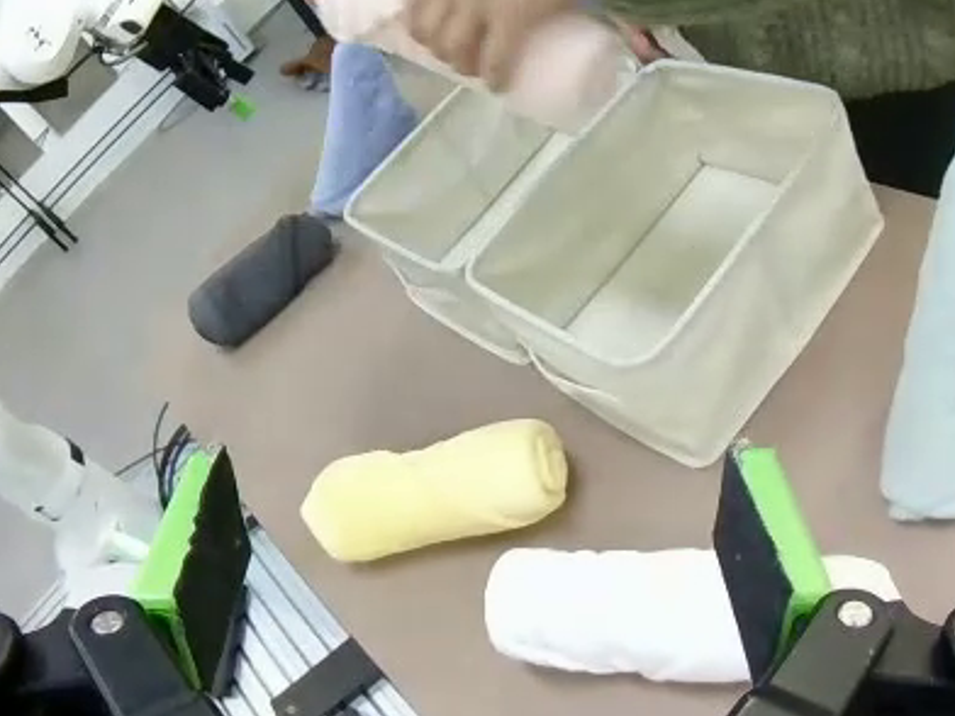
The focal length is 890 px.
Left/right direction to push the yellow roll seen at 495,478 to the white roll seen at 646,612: right.
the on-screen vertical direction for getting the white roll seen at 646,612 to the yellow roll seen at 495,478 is up
